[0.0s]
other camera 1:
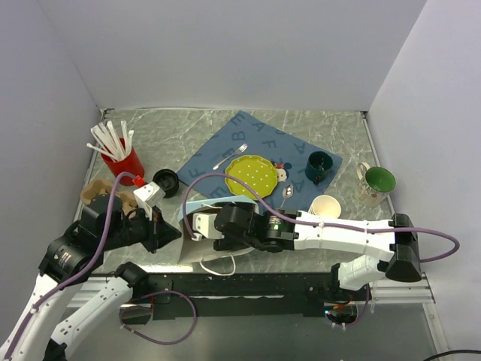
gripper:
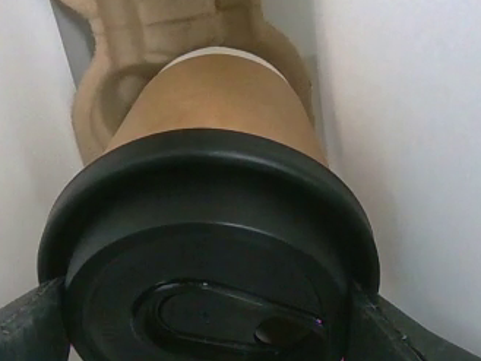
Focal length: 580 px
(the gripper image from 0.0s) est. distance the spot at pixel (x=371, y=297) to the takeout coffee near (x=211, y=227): 41 mm
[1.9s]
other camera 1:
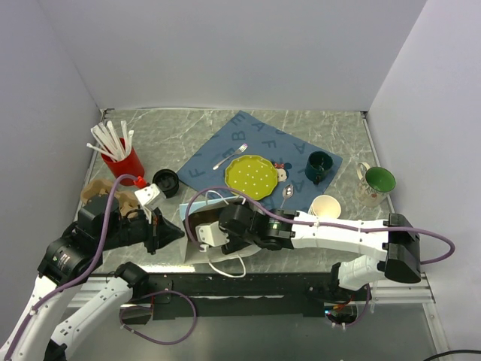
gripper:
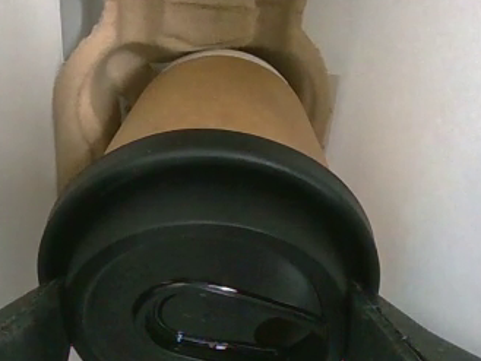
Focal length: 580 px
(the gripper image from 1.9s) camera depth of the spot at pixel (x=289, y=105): 180 mm
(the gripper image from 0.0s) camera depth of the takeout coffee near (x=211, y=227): 120 mm
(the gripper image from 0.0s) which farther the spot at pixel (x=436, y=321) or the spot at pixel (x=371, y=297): the spot at pixel (x=436, y=321)
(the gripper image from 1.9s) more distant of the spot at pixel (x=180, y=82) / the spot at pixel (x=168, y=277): the spot at pixel (x=180, y=82)
